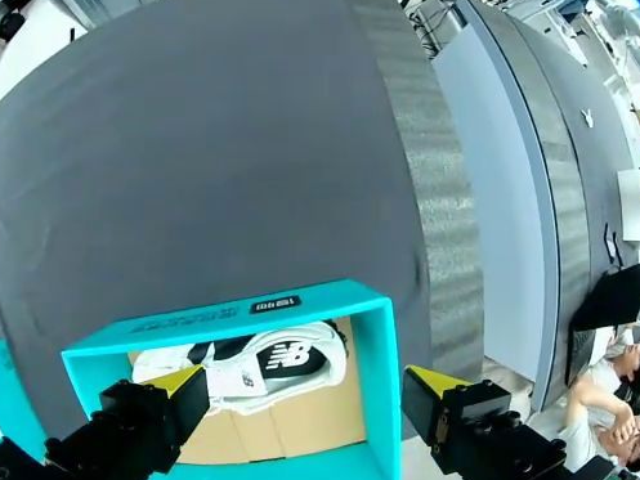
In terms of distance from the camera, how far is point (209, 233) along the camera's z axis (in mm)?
348

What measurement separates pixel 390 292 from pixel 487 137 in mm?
619

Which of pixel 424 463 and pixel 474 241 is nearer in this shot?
pixel 474 241

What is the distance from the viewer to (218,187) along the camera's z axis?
35.2cm

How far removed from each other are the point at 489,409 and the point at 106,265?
0.457m

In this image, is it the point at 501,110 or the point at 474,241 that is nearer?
the point at 474,241

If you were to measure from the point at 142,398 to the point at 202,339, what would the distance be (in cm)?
17.0

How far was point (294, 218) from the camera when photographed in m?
0.368

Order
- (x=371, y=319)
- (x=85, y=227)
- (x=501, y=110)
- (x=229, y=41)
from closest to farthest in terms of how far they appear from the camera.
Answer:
(x=371, y=319) < (x=85, y=227) < (x=229, y=41) < (x=501, y=110)

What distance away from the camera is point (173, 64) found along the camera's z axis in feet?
1.118

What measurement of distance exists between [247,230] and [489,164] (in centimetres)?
72.1

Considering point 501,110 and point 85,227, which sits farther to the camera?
point 501,110

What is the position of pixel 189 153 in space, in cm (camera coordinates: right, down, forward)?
(-18.3, -12.8, 34.6)

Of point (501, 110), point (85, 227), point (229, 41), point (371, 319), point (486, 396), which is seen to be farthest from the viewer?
point (501, 110)

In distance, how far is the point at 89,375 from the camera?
0.696 ft

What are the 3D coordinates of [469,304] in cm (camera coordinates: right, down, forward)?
(26.6, 10.7, 42.0)

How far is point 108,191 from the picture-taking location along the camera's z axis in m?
0.321

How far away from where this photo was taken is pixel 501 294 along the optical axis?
0.717 meters

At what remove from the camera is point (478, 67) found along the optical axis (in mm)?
586

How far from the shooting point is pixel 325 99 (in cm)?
38.1

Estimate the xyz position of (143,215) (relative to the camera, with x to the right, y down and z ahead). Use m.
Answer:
(-0.252, -0.041, 0.332)

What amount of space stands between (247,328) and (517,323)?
32.15 inches

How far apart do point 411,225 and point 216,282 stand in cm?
29.3
